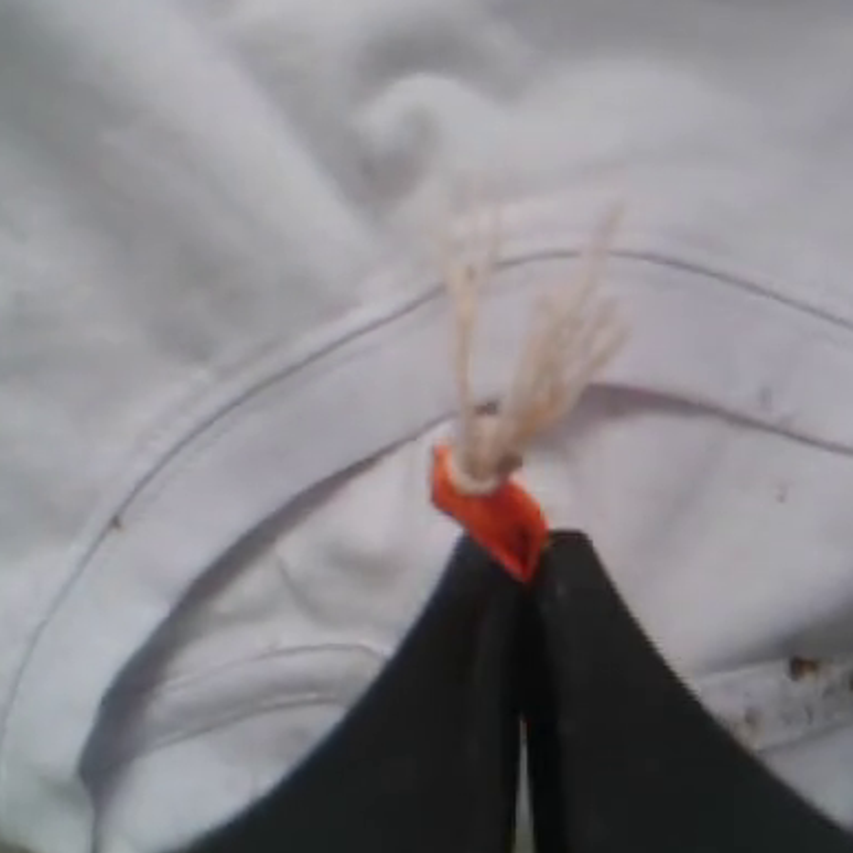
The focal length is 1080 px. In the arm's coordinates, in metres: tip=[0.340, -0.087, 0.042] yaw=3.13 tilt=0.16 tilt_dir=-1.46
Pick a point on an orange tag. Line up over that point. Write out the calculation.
Orange tag: pixel (505, 523)
Spot straight below the gripper: (534, 447)
Offset right in the image: about -0.003 m
Offset up in the image: about 0.011 m, after correcting for the viewing angle (in raw pixels, the point is below the landing spot)
Image right, in the arm's axes = (cos(yaw), sin(yaw)) = (cos(3.13), sin(3.13)) = (-1.000, 0.012)
Image up, in the arm's axes = (-sin(yaw), cos(yaw)) = (-0.012, -1.000)
Move = offset right * image right + offset up * image up = -0.003 * (-1.000, 0.012) + 0.011 * (-0.012, -1.000) = (0.003, -0.011) m
Goal = tip + move = (0.340, -0.087) + (0.003, -0.011) = (0.343, -0.098) m
Distance to move = sqrt(0.003^2 + (-0.011)^2) = 0.011 m
Lined up to begin with (within 0.02 m)? 0.011 < 0.02, so yes
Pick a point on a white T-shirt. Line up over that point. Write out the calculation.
White T-shirt: pixel (157, 95)
Spot straight below the gripper: (534, 447)
Offset right in the image: about -0.060 m
Offset up in the image: about 0.055 m
Image right, in the arm's axes = (cos(yaw), sin(yaw)) = (cos(3.13), sin(3.13)) = (-1.000, 0.012)
Image up, in the arm's axes = (-sin(yaw), cos(yaw)) = (-0.012, -1.000)
Move = offset right * image right + offset up * image up = -0.060 * (-1.000, 0.012) + 0.055 * (-0.012, -1.000) = (0.059, -0.056) m
Goal = tip + move = (0.340, -0.087) + (0.059, -0.056) = (0.399, -0.143) m
Distance to move = sqrt(0.059^2 + (-0.056)^2) = 0.081 m
Lined up to begin with (within 0.02 m)? 0.081 >= 0.02, so no
